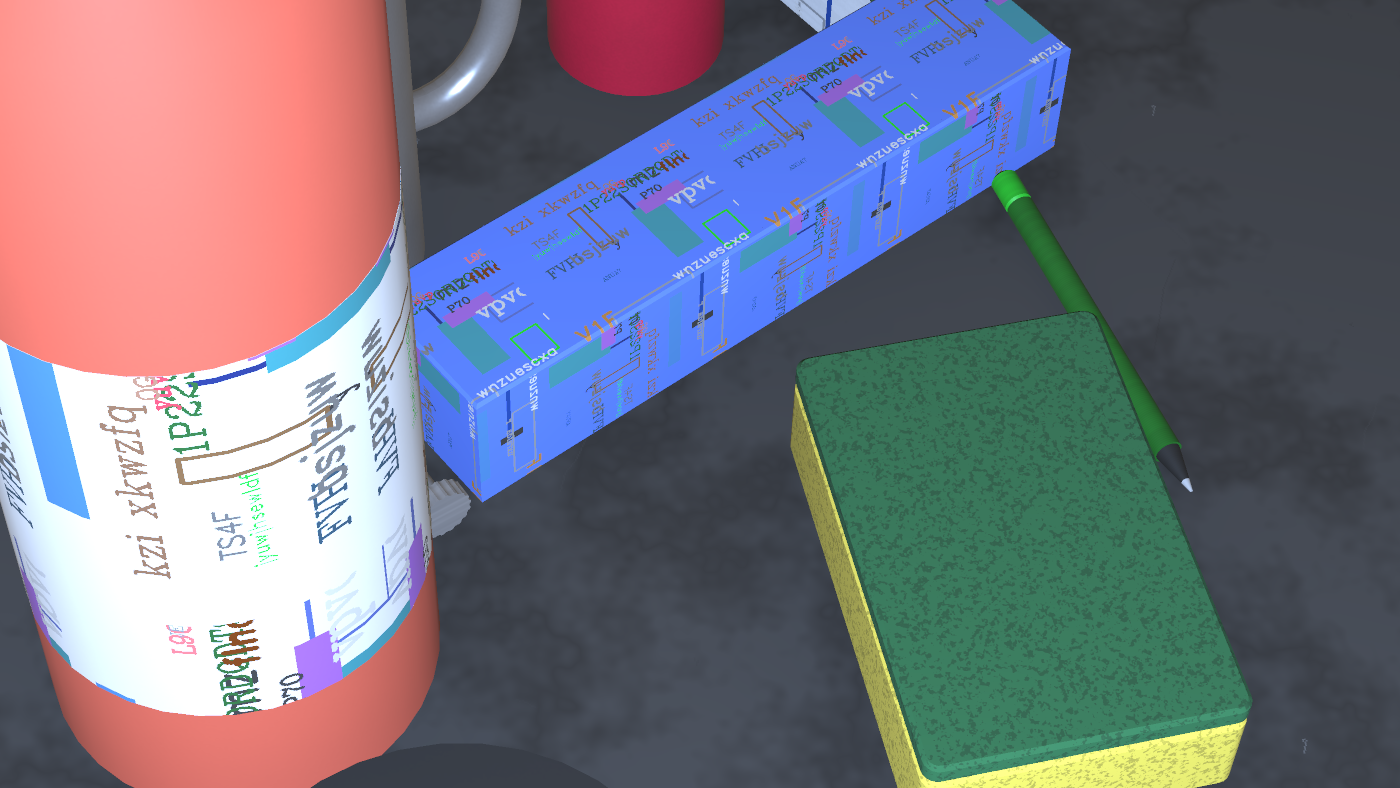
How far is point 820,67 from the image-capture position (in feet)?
2.40

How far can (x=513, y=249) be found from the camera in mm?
694

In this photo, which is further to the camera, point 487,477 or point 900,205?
point 900,205

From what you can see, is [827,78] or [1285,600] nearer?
[1285,600]

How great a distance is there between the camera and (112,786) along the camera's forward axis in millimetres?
647

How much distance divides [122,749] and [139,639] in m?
0.05

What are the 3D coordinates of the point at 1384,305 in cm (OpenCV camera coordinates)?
(17.2, -2.2, 73.9)

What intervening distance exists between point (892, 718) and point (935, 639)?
0.02 meters

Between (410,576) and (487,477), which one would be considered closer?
(410,576)

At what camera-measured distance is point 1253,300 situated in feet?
2.42

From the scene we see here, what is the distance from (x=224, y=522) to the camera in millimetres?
559

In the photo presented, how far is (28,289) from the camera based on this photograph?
19.96 inches

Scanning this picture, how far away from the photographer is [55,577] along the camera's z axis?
0.59m

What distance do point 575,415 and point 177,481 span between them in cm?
16.5

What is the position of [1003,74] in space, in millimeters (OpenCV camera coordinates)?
(76, -79, 733)

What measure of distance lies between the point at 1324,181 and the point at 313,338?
331mm

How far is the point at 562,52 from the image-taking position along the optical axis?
777mm

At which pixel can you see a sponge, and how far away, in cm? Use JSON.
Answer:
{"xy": [1014, 564], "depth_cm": 64.9}
